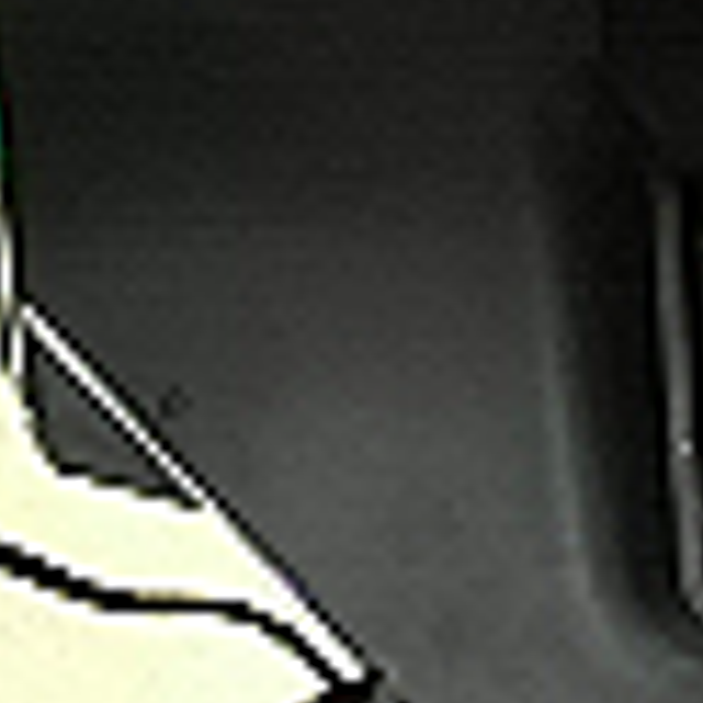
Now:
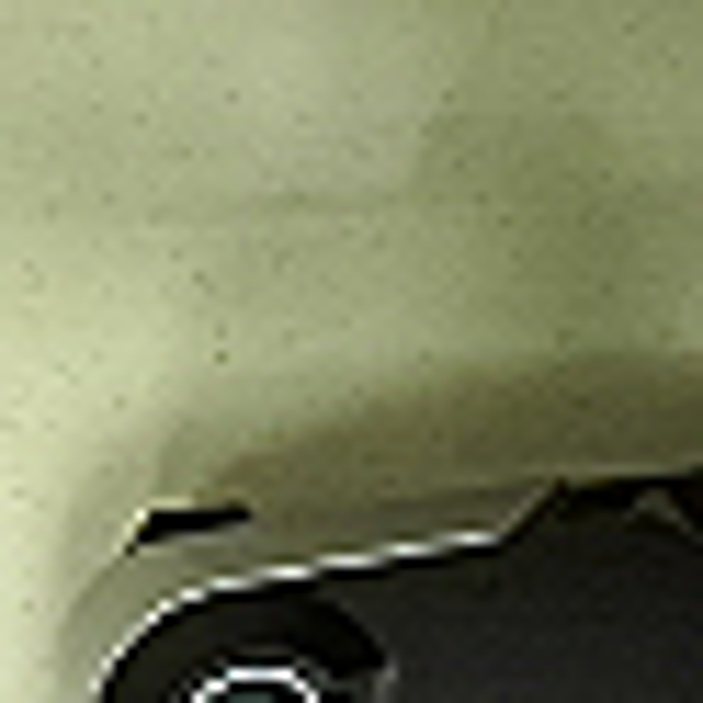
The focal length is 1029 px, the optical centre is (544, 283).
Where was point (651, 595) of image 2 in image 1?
out of view
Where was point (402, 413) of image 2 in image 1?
out of view
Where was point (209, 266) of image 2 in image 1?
out of view
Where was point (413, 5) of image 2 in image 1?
out of view
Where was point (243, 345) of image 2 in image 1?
out of view
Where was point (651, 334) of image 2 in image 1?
out of view
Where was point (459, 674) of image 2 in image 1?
out of view
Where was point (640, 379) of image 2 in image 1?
out of view
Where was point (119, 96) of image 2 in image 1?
out of view
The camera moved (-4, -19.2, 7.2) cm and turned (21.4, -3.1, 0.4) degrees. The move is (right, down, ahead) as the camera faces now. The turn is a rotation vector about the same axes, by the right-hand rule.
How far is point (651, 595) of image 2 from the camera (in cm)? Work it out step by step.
Same point in image 1: out of view, so can't triangulate
Depth: about 38.9 cm
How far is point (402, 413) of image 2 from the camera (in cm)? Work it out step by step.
Same point in image 1: out of view, so can't triangulate
Depth: about 66.1 cm
